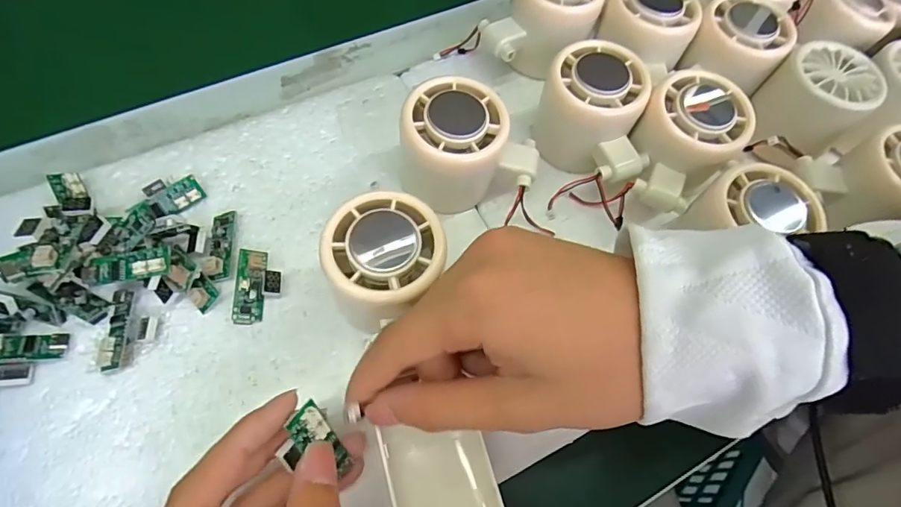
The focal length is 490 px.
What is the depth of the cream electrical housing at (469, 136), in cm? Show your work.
Opposite edges: (399, 155), (539, 155)
Real size: about 7.6 cm
Size in the image = 539 - 399 = 140 px
Distance = focal length * real size / size in the image = 490 * 7.6 / 140 = 26.6 cm
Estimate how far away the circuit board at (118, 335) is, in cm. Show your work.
Opposite edges: (127, 289), (106, 372)
Real size: about 4.2 cm
Size in the image = sqrt((127 - 106)^2 + (372 - 289)^2) = 86 px
Distance = focal length * real size / size in the image = 490 * 4.2 / 86 = 23.9 cm
